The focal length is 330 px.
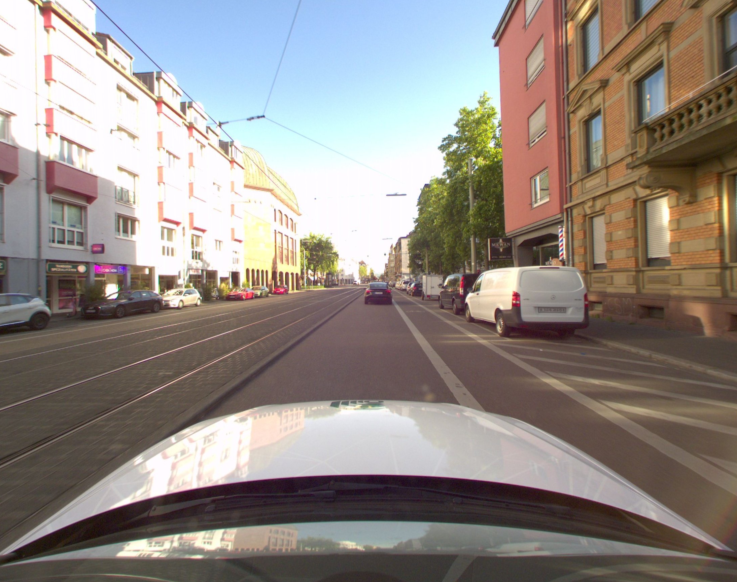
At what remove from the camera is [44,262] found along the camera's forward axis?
1567cm

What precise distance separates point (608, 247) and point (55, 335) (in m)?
19.6

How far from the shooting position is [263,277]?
4730 cm

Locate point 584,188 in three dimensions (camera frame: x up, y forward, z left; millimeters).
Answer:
(3868, 12744, -8205)

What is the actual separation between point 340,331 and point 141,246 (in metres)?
20.1

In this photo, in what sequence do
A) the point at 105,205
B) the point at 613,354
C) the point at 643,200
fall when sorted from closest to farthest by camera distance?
1. the point at 613,354
2. the point at 643,200
3. the point at 105,205

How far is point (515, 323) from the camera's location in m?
8.25

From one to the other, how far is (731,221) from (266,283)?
4776cm

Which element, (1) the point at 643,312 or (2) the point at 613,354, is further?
(1) the point at 643,312

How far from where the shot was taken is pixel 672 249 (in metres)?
9.12

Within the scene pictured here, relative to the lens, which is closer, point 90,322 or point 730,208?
point 730,208

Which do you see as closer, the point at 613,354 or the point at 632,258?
the point at 613,354

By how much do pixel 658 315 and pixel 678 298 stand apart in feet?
4.30

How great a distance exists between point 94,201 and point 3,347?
42.7 feet

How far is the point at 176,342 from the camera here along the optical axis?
26.9ft

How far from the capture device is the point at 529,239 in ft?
57.1

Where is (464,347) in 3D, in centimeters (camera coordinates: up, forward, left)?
(-127, 770, -217)

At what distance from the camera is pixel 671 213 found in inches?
360

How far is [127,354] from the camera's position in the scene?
6908mm

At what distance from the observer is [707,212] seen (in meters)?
8.15

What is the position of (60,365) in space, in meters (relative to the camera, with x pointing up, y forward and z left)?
(-1.39, 5.98, 5.88)

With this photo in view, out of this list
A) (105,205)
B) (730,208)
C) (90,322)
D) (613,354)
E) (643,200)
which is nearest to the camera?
(613,354)

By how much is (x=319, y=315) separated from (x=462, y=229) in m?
18.1
